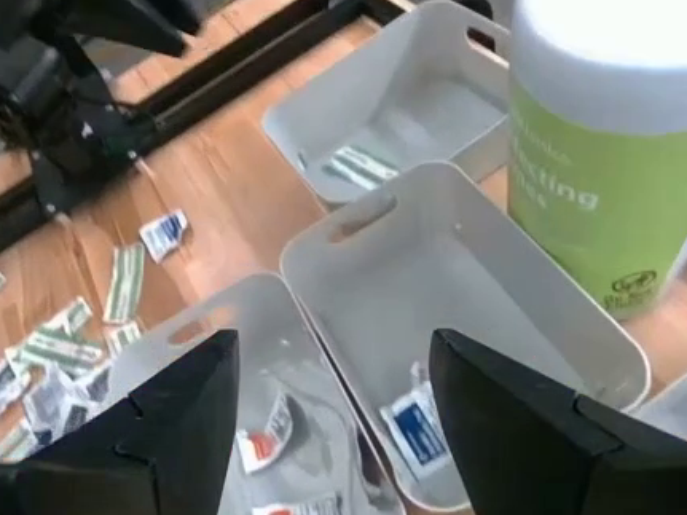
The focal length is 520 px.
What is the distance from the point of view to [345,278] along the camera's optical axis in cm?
40.7

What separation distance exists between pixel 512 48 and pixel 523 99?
0.022m

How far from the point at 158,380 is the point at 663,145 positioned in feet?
0.704

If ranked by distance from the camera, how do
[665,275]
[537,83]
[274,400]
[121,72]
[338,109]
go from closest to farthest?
[537,83] < [665,275] < [274,400] < [338,109] < [121,72]

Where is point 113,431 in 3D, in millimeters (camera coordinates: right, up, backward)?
(-29, -22, -61)

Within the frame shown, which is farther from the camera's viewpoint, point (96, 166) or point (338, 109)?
point (96, 166)

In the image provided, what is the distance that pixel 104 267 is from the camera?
1.633 ft

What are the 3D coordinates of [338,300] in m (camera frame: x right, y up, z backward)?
(-0.005, -0.034, -0.409)

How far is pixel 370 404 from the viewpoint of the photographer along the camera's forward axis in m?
0.361

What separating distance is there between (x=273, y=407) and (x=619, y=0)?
0.311 m

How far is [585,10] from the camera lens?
0.687 feet

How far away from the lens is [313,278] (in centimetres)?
38.7

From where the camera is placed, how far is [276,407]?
0.374 metres

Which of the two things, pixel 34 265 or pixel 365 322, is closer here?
pixel 365 322

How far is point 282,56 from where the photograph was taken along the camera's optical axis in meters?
0.588

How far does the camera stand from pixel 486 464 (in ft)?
0.275

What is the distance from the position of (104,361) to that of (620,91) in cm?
42.1

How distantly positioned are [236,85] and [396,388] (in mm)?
395

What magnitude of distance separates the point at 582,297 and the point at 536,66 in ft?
0.433

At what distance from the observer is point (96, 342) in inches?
17.71

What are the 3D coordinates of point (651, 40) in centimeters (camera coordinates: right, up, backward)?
(10.8, 7.7, -19.3)

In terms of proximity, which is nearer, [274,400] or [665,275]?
[665,275]

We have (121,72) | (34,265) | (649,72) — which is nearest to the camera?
(649,72)
